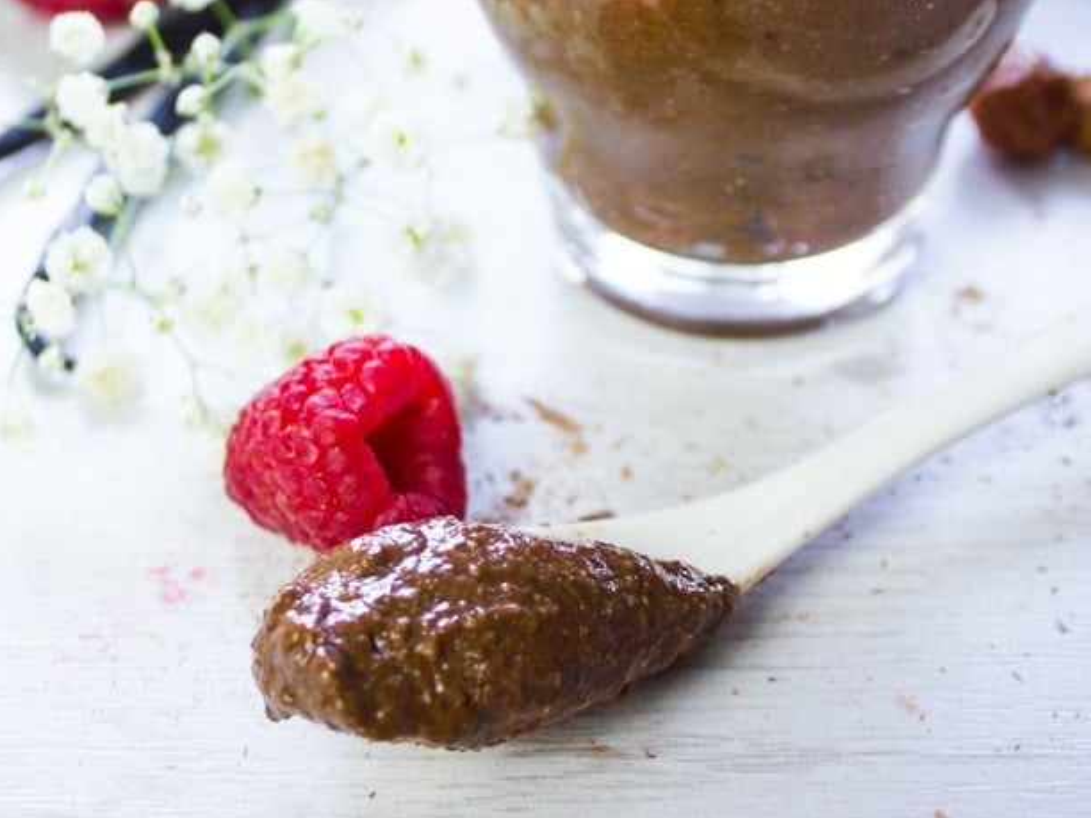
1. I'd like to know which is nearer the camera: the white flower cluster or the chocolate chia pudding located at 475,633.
chocolate chia pudding
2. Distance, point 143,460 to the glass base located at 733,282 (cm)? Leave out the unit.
6.2
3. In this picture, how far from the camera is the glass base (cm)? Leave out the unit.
29.0
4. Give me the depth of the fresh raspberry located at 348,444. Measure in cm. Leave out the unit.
25.8
